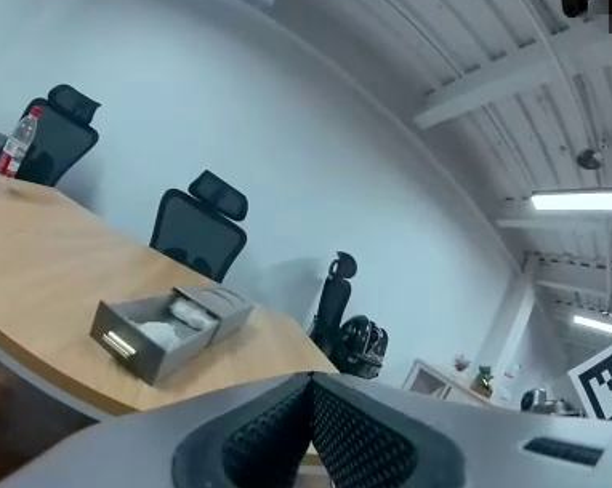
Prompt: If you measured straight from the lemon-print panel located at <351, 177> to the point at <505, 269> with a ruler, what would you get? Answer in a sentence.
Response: This photo doesn't show any lemon-print panel.

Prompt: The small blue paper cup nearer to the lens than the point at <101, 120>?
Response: I can't tell, because I don't see any small blue paper cup.

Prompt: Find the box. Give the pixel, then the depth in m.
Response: <172, 330>, 0.34 m

